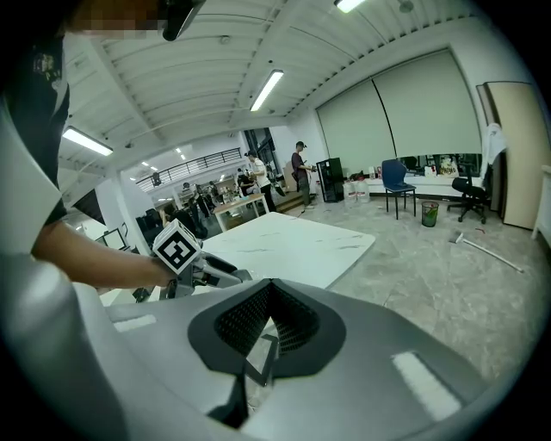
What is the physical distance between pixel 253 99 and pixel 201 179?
121.68 inches

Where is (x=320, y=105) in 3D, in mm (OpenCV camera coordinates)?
(1283, -3092, 2875)

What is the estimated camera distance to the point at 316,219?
2519mm

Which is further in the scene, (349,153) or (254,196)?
(349,153)

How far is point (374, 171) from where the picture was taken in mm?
2523

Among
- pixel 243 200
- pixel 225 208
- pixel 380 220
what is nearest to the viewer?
pixel 380 220

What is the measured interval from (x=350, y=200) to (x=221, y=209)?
2.727 metres

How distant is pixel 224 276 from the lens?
0.246 meters

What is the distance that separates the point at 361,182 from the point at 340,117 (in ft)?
5.901

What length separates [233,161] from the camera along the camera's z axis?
4.464 meters

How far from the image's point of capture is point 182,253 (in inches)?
7.90

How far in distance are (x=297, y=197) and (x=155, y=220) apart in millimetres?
4533

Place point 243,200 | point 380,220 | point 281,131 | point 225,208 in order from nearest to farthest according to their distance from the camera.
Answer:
1. point 380,220
2. point 225,208
3. point 243,200
4. point 281,131

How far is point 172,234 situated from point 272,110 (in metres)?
3.545

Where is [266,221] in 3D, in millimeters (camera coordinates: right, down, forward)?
(-48, 33, 743)

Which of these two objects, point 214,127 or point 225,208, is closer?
point 225,208

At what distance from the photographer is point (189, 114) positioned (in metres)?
2.063

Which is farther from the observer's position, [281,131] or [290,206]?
[281,131]

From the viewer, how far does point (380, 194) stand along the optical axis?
247.3 centimetres

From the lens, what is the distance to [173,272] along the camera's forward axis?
0.198 meters

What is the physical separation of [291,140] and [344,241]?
4.780 meters

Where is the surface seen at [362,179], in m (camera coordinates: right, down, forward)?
(1.915, -0.802, 2.491)

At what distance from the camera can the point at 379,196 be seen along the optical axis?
2.473 m
